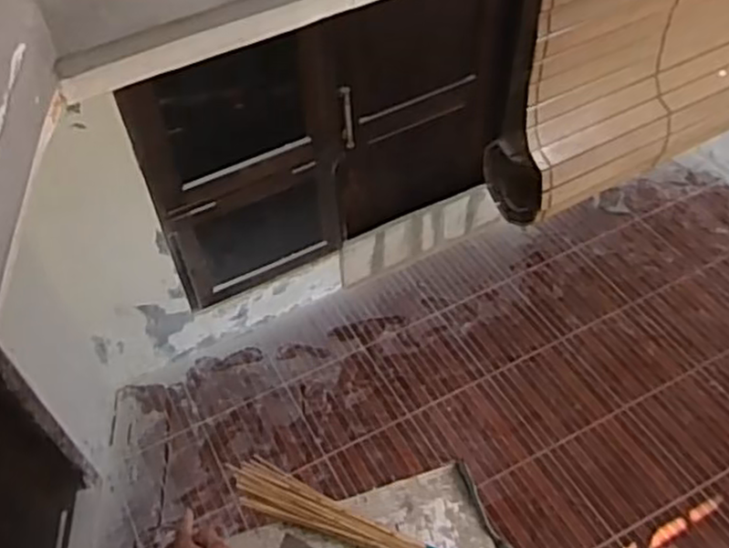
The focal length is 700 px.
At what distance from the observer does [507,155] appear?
2.887ft

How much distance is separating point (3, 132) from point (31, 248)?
8.269 ft

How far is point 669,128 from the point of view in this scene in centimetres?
89.4

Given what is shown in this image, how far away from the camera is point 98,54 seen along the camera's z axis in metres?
0.402

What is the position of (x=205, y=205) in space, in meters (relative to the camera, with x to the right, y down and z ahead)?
(-0.668, -0.289, 2.892)

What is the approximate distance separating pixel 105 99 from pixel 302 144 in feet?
2.969

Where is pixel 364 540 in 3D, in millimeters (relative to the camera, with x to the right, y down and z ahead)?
(0, 273, 708)

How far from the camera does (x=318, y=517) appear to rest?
0.717m

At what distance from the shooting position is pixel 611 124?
0.857 meters

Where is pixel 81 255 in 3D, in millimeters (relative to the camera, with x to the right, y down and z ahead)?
(-1138, -75, 2729)

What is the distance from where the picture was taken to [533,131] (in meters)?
0.816

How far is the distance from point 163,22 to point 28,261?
245.9 centimetres

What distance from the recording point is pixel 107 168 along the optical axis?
8.195 ft

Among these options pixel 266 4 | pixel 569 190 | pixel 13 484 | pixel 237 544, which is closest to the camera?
pixel 266 4

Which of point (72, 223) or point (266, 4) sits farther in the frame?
point (72, 223)

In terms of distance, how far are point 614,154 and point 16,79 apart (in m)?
0.718

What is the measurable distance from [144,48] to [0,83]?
12.4cm

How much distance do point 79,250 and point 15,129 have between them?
8.501 feet

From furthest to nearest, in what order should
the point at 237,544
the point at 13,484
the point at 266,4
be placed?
the point at 13,484, the point at 237,544, the point at 266,4

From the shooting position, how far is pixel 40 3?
1.191 feet

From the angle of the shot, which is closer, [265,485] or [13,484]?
[265,485]

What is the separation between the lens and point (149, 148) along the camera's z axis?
255.5 cm

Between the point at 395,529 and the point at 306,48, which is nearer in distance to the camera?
the point at 395,529
